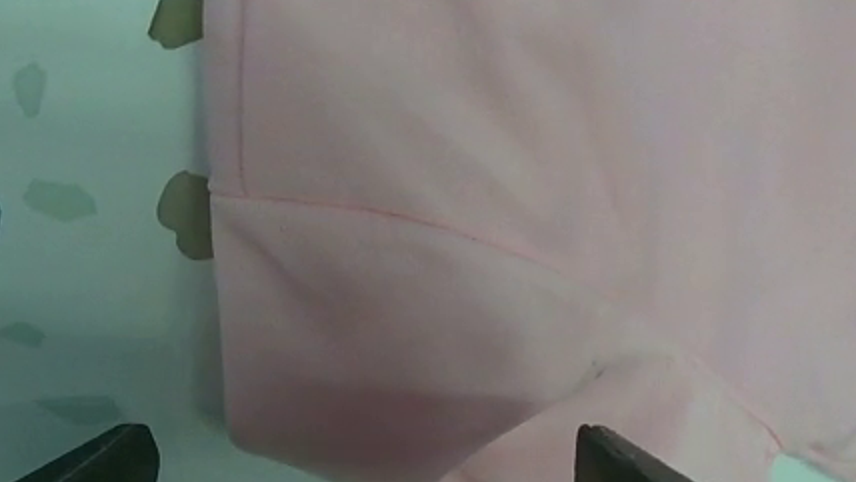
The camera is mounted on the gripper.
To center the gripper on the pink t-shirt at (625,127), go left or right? Right.
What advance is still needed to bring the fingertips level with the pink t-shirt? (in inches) 2.7 in.
